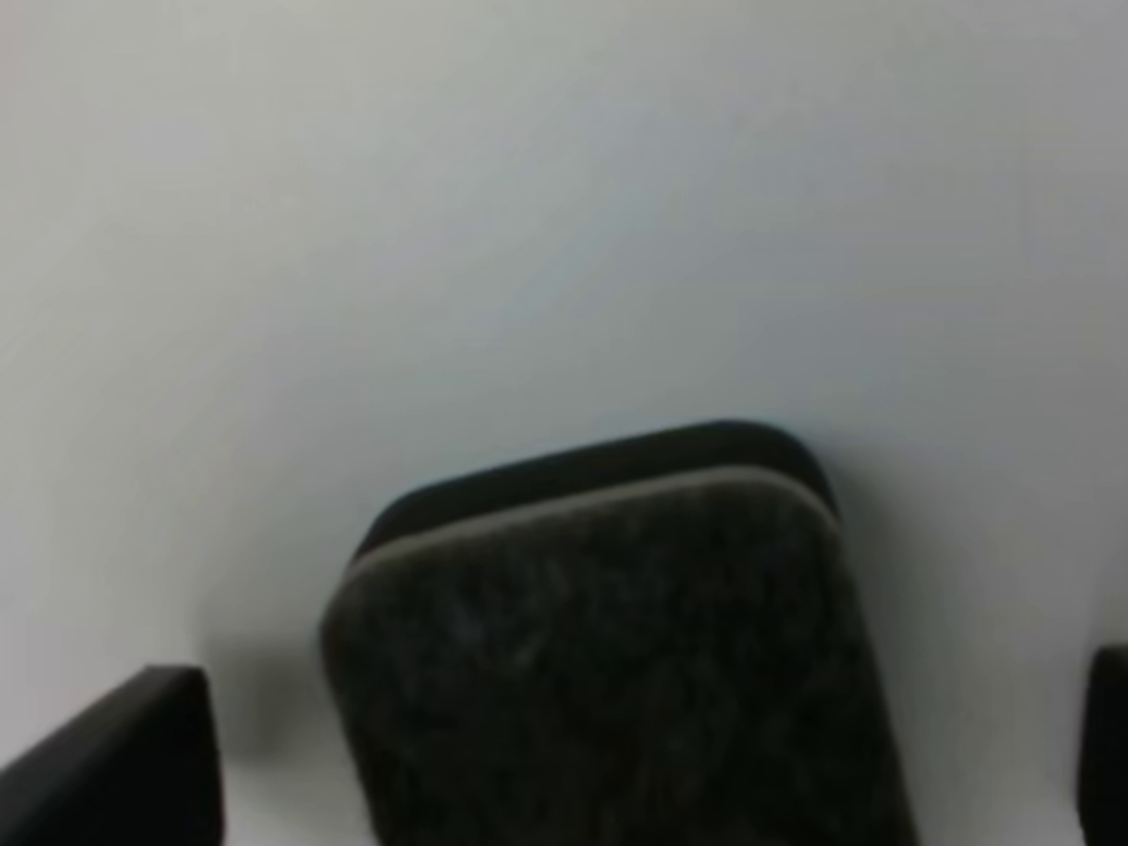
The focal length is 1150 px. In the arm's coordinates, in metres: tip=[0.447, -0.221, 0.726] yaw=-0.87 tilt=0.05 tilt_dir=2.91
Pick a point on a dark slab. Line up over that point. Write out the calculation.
Dark slab: at (615, 664)
Spot straight below the gripper: (657, 718)
Gap right in the picture ≈ -0.004 m
Gap up in the picture ≈ 0.017 m
Picture right, in the arm's axes = (cos(yaw), sin(yaw)) = (cos(-0.87), sin(-0.87)) = (0.645, -0.764)
Picture up, in the arm's axes = (-sin(yaw), cos(yaw)) = (0.764, 0.645)
Move = gap right * picture right + gap up * picture up = -0.004 * (0.645, -0.764) + 0.017 * (0.764, 0.645) = (0.010, 0.014) m
New position = tip + move = (0.447, -0.221) + (0.010, 0.014) = (0.457, -0.207) m
Distance to move = sqrt(0.010^2 + 0.014^2) = 0.017 m
Lined up to begin with (within 0.02 m)? 0.017 < 0.02, so yes
